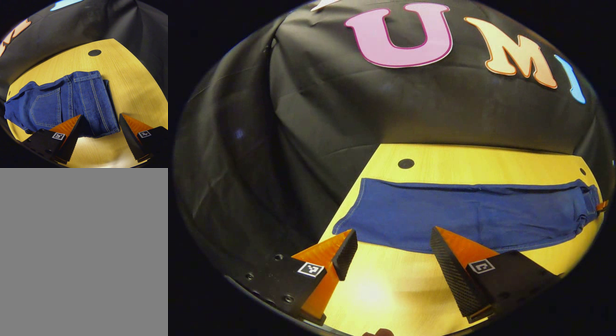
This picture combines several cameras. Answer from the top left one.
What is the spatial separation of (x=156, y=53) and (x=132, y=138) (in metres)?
0.566

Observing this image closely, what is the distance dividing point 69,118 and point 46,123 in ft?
0.262

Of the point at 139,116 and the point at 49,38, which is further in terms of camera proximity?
the point at 49,38

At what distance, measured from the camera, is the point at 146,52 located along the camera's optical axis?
35.7 centimetres

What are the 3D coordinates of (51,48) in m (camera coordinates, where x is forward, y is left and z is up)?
(0.332, 0.183, 0.208)

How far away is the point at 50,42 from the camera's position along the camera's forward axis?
289 mm

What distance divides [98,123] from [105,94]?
0.223 ft

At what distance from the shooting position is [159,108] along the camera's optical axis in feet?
0.310

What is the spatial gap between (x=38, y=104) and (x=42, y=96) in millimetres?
37

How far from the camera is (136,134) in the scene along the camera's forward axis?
0.174 feet

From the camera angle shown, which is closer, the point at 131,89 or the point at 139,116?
the point at 139,116

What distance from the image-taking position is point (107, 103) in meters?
0.140

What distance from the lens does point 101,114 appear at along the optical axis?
13.1cm

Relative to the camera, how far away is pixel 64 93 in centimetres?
19.3

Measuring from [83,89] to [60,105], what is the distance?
0.255 ft

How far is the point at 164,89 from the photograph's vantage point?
1.112 feet

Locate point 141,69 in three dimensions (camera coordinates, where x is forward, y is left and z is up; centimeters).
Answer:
(17.1, -17.0, 5.3)

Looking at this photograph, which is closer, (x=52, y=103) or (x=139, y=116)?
(x=139, y=116)

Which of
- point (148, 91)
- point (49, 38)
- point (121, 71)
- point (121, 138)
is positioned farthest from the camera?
point (49, 38)

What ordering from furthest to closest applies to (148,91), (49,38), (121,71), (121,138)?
(49,38), (121,71), (148,91), (121,138)

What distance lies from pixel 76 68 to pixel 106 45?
191mm

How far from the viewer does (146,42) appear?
0.292 m

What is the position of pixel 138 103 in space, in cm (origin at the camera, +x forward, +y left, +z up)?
(12.7, -11.6, -4.8)
